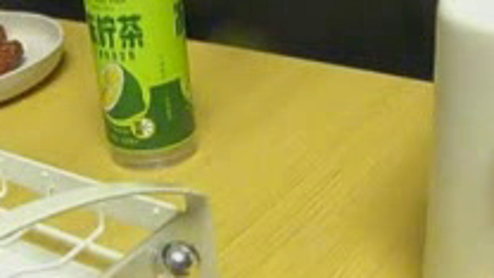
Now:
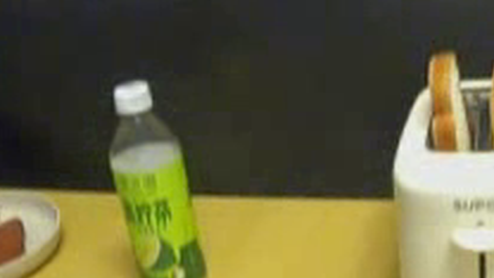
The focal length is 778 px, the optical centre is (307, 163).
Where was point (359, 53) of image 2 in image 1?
out of view
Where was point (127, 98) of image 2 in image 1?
out of view
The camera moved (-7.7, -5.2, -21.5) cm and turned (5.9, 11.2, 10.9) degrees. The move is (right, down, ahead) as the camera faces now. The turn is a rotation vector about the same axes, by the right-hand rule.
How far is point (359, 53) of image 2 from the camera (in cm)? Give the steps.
Match in image 1: out of view, so can't triangulate
Depth ≈ 80.7 cm
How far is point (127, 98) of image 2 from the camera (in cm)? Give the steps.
Match in image 1: out of view, so can't triangulate
Depth ≈ 59.4 cm
